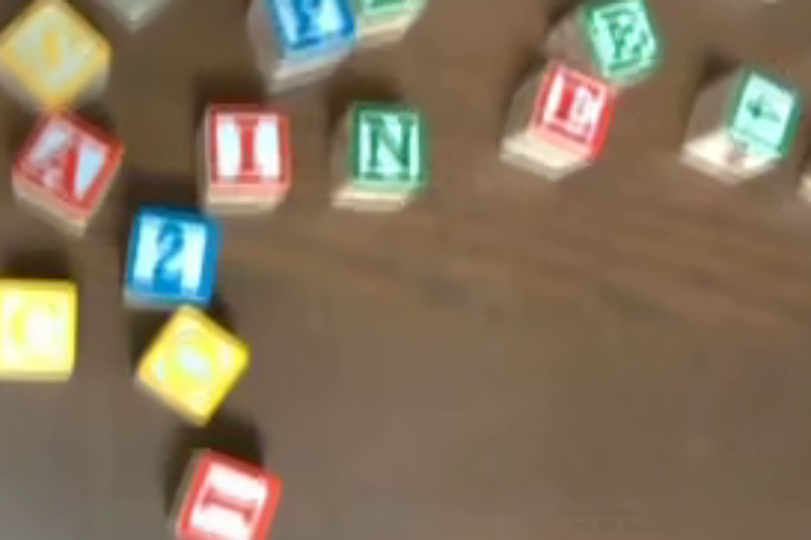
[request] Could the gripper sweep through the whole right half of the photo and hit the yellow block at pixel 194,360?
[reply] no
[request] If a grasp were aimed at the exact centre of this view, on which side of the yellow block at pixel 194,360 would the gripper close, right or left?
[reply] right
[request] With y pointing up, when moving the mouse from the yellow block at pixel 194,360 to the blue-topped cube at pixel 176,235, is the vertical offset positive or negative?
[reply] positive
